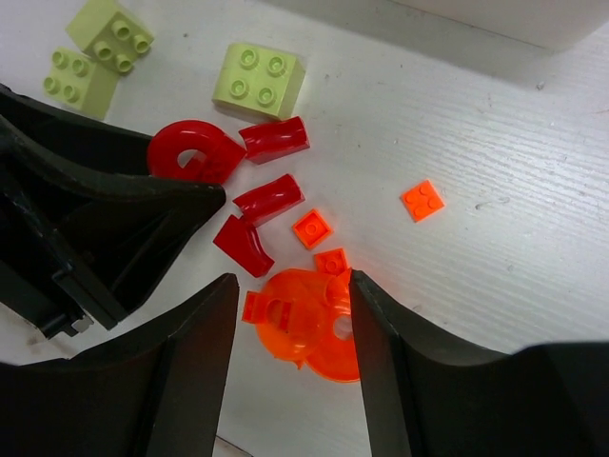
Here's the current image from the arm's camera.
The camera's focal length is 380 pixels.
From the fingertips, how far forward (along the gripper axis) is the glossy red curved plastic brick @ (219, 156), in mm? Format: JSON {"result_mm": 77}
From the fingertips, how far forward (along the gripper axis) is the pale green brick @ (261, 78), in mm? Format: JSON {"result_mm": 103}
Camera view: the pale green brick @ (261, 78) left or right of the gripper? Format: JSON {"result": "left"}
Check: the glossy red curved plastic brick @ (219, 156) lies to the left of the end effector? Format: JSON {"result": true}
